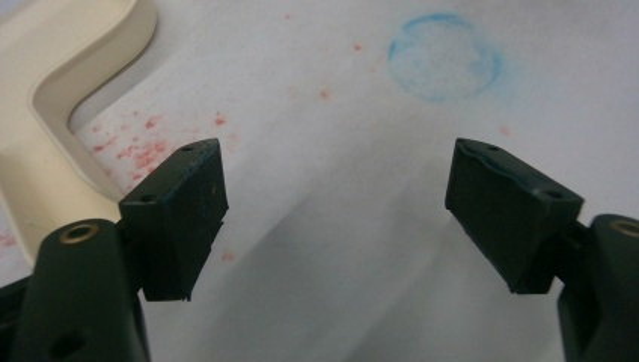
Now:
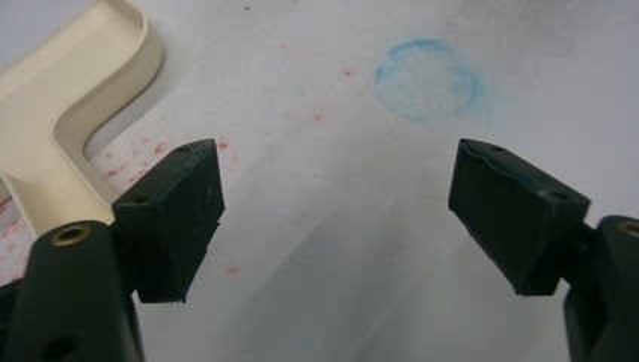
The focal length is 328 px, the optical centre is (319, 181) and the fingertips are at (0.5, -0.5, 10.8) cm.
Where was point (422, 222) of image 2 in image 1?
[434, 210]
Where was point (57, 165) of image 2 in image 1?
[39, 138]
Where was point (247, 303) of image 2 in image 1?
[243, 293]
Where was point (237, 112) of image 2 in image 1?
[236, 86]
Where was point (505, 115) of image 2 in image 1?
[529, 97]
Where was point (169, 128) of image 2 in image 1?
[162, 102]
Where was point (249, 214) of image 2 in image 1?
[247, 197]
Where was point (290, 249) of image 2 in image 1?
[290, 236]
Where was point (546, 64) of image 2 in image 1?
[576, 43]
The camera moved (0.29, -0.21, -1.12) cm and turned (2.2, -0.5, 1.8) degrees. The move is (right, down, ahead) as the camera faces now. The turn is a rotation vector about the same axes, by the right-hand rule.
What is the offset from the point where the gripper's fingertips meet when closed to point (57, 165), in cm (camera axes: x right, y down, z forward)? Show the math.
Match in image 1: (39, 138)
Lens distortion: small
Corrected for the turn = (39, 138) rotated by (-2.2, 0.5, -1.8) degrees = (44, 160)
Disparity in x = 44 - 57 = -13 px
Pixels from centre = 44 - 319 = -275 px
Depth = (focal length * move right - pixels from centre * move ahead) / disparity = (328 * 0.29 - (-275) * (-1.12)) / (-13) = (95.12 - 308) / (-13) = -212.88 / (-13) = 16.4 cm
Right of the camera = (x - centre x) * depth / focal length = (57 - 319) * 16.4 / 328 = -13.1 cm
Down from the camera = (y - centre y) * depth / focal length = (165 - 181) * 16.4 / 328 = -0.8 cm
Offset = (right, down, depth) - fingertips = (-13.1, -0.8, 16.4) - (0.5, -0.5, 10.8) = (-13.6, -0.3, 5.6) cm
If I closed now, would that point be between the fingertips? no
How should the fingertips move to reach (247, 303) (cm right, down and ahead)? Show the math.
Match in image 1: (243, 293)
Lens distortion: small
Corrected for the turn = (243, 293) rotated by (-2.2, 0.5, -1.8) degrees = (249, 309)
Disparity in y = 309 - 303 = 6 px, too small to triangulate
Estimated depth ~ 11.9 cm
Right of the camera = (x - centre x) * depth / focal length = (247 - 319) * 11.9 / 328 = -2.6 cm
Down from the camera = (y - centre y) * depth / focal length = (303 - 181) * 11.9 / 328 = 4.4 cm
Offset = (right, down, depth) - fingertips = (-2.6, 4.4, 11.9) - (0.5, -0.5, 10.8) = (-3.1, 4.9, 1.1) cm
If I closed now, would that point be between the fingertips? no
